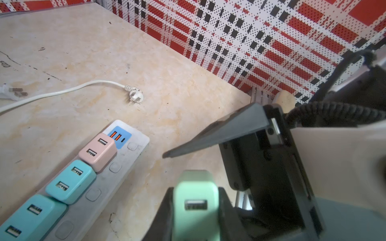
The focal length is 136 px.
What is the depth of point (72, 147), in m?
0.243
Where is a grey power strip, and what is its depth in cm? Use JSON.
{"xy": [125, 165], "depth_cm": 23.0}
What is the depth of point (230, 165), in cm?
14.6
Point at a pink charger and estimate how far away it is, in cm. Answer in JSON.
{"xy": [97, 152], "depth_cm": 18.6}
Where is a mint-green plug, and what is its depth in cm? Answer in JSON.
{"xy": [196, 200], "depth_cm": 7.4}
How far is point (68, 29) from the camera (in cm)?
40.1
